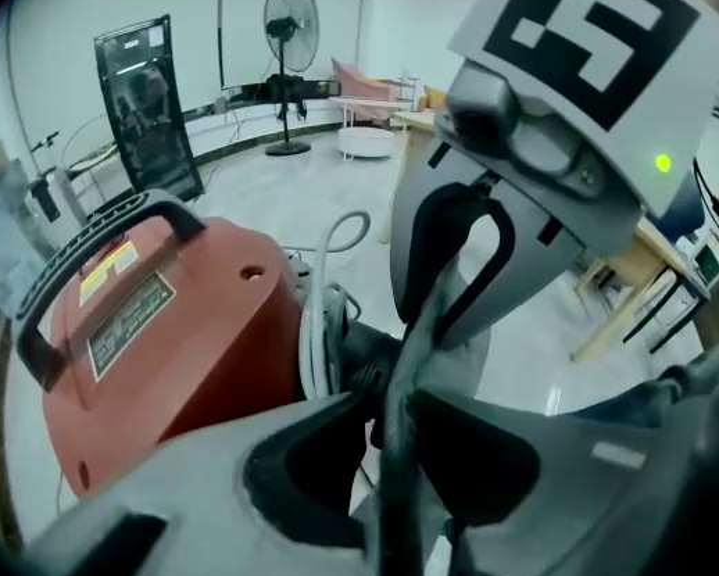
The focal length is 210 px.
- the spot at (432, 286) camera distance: 13.3 centimeters.
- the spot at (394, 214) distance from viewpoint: 12.0 centimeters.
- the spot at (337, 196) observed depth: 108.1 centimeters.
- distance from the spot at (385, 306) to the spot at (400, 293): 50.2 centimeters.
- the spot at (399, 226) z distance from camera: 12.0 centimeters.
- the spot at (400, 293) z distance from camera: 13.0 centimeters.
